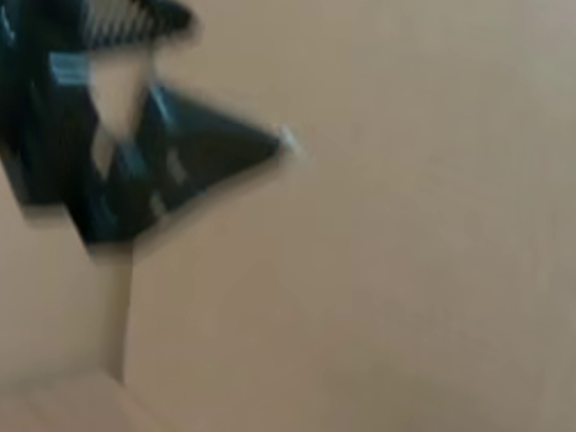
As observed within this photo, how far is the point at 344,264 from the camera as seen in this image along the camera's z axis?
0.825m

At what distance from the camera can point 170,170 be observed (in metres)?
0.269

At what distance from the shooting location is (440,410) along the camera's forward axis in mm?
736

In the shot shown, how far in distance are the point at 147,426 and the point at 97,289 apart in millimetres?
244

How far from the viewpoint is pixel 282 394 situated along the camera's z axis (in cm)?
92.0

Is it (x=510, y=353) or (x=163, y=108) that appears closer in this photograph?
(x=163, y=108)

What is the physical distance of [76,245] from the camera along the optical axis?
3.851 feet

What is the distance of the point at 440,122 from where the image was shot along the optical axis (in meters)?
0.715

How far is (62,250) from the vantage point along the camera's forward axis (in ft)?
3.808

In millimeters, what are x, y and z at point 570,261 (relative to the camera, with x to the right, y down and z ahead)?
(243, 39, 621)

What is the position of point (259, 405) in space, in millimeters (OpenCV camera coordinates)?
(-36, 248, 958)

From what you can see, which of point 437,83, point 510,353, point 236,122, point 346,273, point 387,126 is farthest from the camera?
point 346,273

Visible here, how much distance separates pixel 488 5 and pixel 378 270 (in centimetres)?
28.6

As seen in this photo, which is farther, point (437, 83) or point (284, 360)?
point (284, 360)

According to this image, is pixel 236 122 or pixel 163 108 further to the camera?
pixel 236 122

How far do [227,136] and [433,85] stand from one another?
0.477m

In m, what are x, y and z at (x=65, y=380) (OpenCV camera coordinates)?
(-0.358, 0.267, 1.209)

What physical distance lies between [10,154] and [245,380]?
0.738 metres

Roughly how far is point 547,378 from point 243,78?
20.32 inches

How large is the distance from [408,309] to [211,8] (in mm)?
473

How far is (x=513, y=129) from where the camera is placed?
65.5cm

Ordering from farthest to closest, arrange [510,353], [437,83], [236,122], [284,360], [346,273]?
1. [284,360]
2. [346,273]
3. [437,83]
4. [510,353]
5. [236,122]

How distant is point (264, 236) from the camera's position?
927 millimetres
